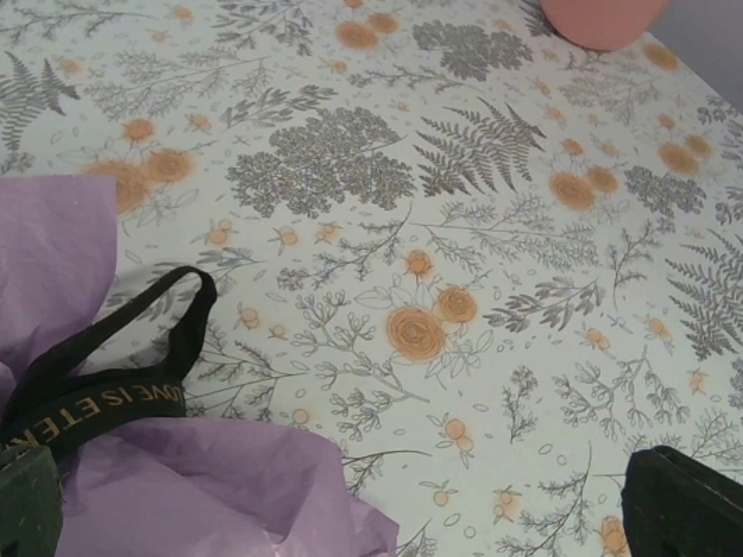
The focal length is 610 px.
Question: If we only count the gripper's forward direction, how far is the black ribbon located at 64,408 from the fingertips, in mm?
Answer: About 123 mm

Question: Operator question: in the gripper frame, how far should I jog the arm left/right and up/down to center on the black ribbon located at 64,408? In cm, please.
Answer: 11.2 cm to the left and 8.6 cm down

